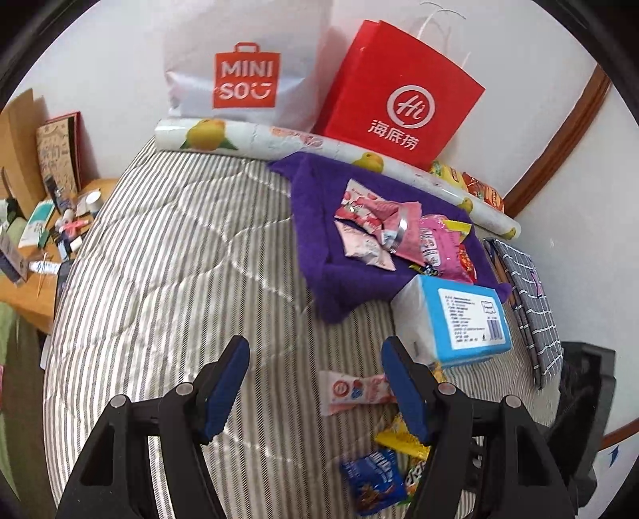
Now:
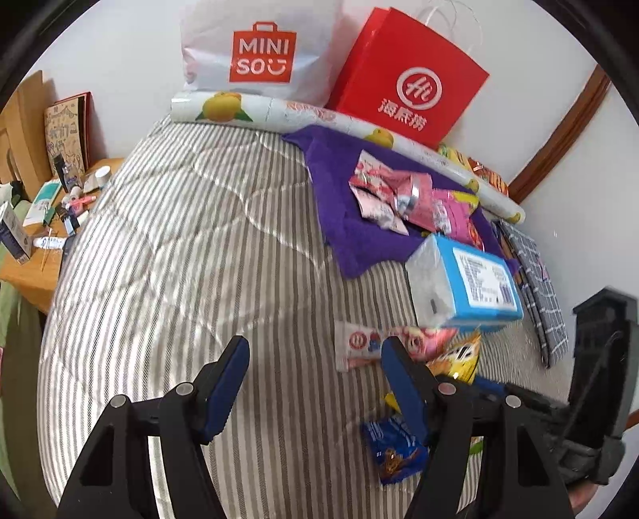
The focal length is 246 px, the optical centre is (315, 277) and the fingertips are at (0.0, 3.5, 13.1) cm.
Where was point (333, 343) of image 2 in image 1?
[315, 389]
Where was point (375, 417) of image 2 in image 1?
[354, 456]
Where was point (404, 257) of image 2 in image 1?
[390, 296]
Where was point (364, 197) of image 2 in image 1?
[349, 232]
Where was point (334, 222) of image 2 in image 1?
[316, 264]
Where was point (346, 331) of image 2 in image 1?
[329, 380]
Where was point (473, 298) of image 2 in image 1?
[457, 340]
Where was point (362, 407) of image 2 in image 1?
[342, 447]
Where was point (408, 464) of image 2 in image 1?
[384, 497]
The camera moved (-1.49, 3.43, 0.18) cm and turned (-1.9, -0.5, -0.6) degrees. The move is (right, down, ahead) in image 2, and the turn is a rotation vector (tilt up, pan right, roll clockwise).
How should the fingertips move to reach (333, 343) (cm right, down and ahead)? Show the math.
In image 1: (315, 389)
Lens distortion: too large to triangulate
Depth ~ 19.4 cm
Right of the camera = (x - centre x) * depth / focal length = (333 - 315) * 19.4 / 246 = 1.4 cm
Down from the camera = (y - centre y) * depth / focal length = (343 - 277) * 19.4 / 246 = 5.2 cm
Offset = (right, down, depth) - fingertips = (1.4, 5.2, 19.4) - (0.0, 3.5, 13.1) = (1.4, 1.7, 6.3) cm
Would closing now pinch that exact spot? no
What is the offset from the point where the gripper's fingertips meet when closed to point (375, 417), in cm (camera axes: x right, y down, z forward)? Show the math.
In image 1: (354, 456)
Lens distortion: too large to triangulate
Depth ~ 17.1 cm
Right of the camera ~ 4.8 cm
Down from the camera ~ 11.3 cm
Offset = (right, down, depth) - fingertips = (4.8, 11.3, 17.1) - (0.0, 3.5, 13.1) = (4.8, 7.8, 4.0) cm
Would closing now pinch that exact spot? no
